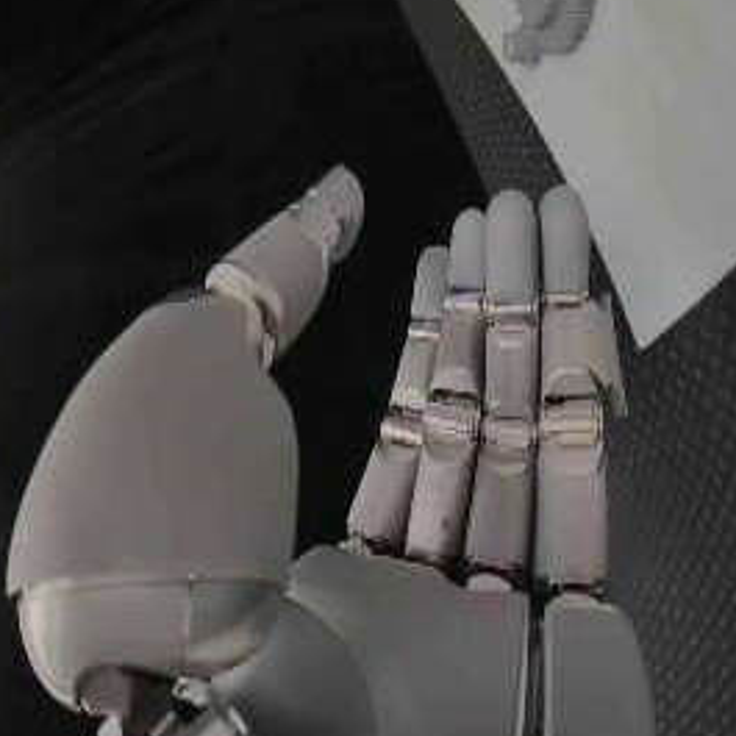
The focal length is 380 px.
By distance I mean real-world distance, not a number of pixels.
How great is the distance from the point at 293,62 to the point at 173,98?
0.364 metres

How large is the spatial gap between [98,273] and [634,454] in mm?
989

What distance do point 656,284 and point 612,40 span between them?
9.6cm

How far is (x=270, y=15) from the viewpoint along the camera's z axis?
3.235 feet

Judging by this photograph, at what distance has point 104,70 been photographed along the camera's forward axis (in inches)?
36.63

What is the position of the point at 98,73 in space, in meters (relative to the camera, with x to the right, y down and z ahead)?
(-0.916, -0.808, 0.926)

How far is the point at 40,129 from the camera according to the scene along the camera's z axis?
0.861 m

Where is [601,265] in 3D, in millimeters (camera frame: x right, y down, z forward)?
(146, -48, 208)

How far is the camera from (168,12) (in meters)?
0.987

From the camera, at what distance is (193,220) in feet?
2.609

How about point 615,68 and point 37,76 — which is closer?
point 615,68

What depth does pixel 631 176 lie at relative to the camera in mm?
154

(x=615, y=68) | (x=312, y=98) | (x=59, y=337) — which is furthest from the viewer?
(x=312, y=98)

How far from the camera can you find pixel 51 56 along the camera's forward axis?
0.856m

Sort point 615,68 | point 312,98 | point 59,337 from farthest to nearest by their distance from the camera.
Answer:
point 312,98
point 59,337
point 615,68

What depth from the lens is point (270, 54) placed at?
0.939m

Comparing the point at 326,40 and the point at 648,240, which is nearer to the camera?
the point at 648,240

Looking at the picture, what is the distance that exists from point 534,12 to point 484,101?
0.531 feet

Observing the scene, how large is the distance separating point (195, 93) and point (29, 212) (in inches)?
22.80

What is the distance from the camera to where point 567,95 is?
0.185 m

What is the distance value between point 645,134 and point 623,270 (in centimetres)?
6.3

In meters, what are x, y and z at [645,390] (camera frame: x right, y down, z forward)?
(0.160, 0.013, 0.187)
